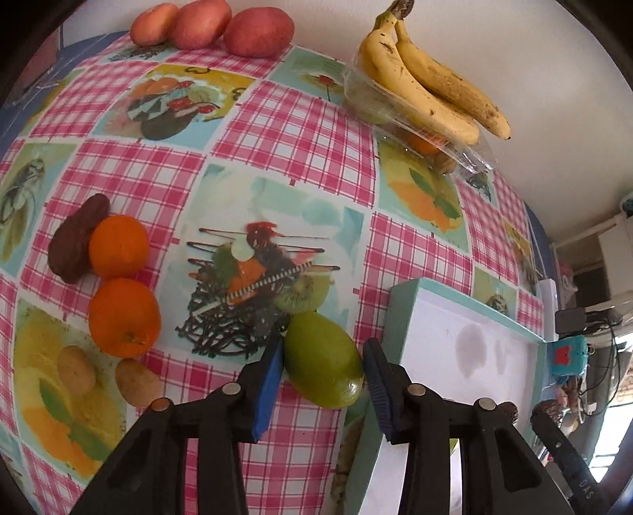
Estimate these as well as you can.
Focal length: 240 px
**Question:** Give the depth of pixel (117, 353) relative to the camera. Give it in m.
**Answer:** 0.076m

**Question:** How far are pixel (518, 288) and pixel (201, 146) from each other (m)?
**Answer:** 0.374m

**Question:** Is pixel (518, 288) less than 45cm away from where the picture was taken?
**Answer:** yes

